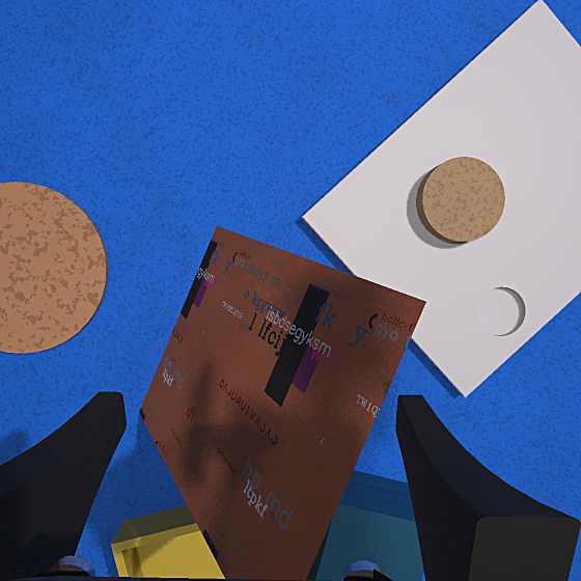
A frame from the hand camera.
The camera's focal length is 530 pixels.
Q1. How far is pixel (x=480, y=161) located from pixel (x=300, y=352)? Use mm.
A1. 157

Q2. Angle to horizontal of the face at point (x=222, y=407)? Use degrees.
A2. 63

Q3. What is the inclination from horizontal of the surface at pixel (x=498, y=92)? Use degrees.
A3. 0

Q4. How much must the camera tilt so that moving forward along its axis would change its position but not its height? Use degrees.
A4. 86

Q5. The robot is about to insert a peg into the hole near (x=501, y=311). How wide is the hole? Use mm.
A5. 27

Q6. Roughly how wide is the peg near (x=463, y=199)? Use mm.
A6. 44

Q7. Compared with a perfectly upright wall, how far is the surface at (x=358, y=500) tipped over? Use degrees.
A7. 0

